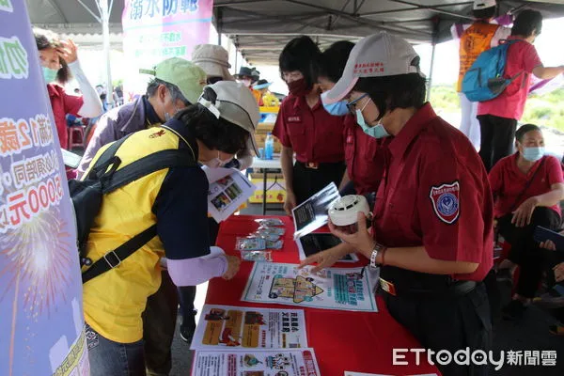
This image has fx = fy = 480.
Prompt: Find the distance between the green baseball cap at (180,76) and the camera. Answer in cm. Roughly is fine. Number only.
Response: 160

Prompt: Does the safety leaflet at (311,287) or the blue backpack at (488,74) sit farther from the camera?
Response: blue backpack

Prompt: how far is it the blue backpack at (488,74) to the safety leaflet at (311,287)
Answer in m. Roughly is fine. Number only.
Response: 1.96

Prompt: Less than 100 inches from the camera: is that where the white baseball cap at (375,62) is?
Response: yes

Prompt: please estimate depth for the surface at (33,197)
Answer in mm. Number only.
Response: 703

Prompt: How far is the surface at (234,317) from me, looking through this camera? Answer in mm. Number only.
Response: 1220

